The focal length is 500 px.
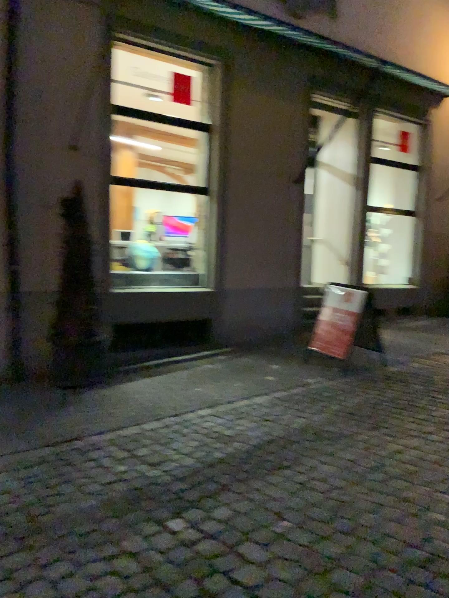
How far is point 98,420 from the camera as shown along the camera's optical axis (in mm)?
4340

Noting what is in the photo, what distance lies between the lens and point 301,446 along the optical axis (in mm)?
3660

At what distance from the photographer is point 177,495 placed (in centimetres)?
298

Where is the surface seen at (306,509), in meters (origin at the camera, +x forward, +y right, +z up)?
(2.73, 0.45, -1.19)

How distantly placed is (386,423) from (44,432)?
2817 mm

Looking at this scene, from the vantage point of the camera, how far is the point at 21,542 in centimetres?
253

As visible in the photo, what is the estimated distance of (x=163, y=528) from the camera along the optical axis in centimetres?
262

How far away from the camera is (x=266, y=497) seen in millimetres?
2896

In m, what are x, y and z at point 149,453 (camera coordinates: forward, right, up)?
(3.64, -0.54, -1.18)

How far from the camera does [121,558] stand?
2357mm

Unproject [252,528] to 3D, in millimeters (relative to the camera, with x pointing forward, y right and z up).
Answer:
(2578, 150, -1224)

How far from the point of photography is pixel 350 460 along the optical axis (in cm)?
336

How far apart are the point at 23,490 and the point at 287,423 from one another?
6.88 ft

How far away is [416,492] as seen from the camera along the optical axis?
9.38 ft
